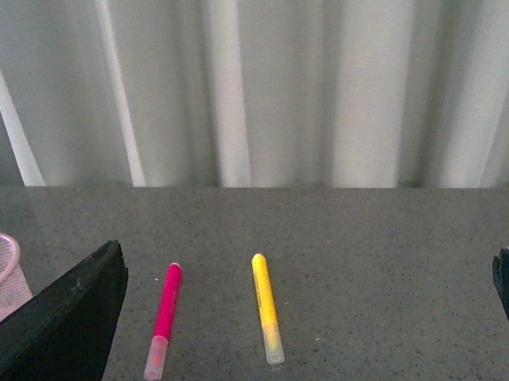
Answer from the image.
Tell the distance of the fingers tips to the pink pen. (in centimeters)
37.6
